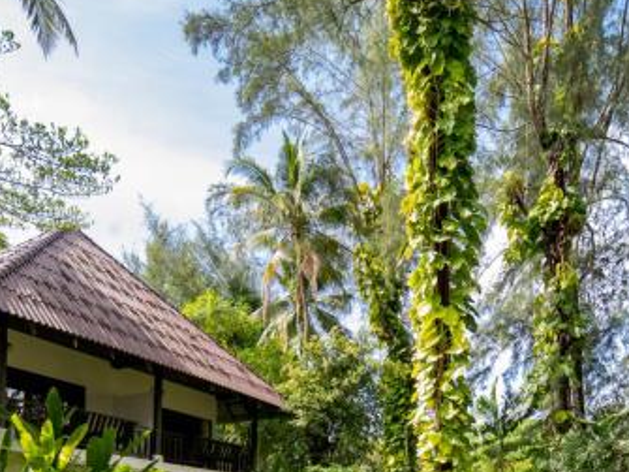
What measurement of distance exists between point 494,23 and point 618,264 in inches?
246

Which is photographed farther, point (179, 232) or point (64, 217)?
point (179, 232)

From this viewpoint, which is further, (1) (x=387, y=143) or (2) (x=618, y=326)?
(1) (x=387, y=143)

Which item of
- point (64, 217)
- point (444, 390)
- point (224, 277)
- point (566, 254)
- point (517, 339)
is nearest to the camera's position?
point (64, 217)

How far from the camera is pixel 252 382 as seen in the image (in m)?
19.7

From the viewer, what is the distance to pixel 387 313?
2111cm

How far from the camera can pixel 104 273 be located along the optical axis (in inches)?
716

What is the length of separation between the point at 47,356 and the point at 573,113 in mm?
11558

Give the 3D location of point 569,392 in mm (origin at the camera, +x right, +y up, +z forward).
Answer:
(5283, -3218, 17391)

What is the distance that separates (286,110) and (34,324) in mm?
12946

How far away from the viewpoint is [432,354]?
13.7 meters

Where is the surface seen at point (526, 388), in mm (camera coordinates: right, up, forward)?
(4394, -3146, 17476)

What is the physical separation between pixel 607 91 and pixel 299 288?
1230cm

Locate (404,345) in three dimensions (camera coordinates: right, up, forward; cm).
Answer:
(225, -271, 2129)

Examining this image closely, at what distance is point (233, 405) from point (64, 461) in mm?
12378

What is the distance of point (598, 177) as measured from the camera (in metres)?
20.4

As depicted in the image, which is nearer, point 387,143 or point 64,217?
point 64,217

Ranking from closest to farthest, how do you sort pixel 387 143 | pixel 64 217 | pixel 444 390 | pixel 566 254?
pixel 64 217
pixel 444 390
pixel 566 254
pixel 387 143

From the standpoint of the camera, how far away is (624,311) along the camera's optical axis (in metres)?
20.0

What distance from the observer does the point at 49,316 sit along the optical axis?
537 inches

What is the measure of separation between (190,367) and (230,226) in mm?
13877

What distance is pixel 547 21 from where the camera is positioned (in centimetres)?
1912

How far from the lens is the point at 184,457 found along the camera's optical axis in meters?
18.0
